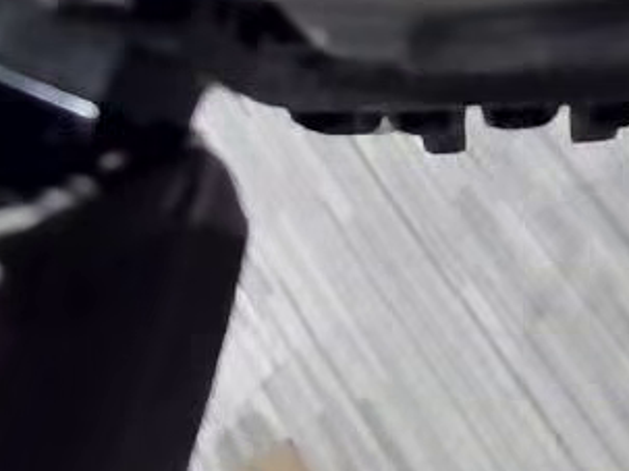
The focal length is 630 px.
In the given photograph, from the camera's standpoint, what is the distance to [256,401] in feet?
3.747

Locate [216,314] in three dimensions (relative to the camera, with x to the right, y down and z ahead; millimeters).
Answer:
(-11, 10, 78)

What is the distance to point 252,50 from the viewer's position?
2.37 inches

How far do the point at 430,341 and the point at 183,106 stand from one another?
88.5 centimetres

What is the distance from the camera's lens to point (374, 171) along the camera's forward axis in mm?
907

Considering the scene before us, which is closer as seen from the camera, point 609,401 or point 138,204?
point 138,204

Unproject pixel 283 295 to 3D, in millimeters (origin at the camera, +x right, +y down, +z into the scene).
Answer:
(-51, 107, 1118)

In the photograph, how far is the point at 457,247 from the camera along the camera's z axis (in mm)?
840

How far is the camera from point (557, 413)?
2.604ft

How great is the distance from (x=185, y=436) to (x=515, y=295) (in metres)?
0.771

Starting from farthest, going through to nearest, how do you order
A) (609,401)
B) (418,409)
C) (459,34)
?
(418,409) > (609,401) > (459,34)

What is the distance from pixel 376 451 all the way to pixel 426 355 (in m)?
0.233

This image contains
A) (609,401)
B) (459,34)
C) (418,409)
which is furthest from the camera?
(418,409)

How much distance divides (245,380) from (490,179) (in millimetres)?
608

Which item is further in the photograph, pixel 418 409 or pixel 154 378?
pixel 418 409

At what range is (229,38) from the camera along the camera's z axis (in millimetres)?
58

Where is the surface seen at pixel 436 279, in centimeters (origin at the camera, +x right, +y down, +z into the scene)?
(17.6, 6.3, 87.8)

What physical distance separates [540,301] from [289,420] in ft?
1.858

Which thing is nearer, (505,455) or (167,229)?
(167,229)

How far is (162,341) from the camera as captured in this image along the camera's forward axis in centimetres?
6.9

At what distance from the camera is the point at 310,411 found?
1151 millimetres

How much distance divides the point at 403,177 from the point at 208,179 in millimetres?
820

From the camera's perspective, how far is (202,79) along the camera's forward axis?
0.208 feet
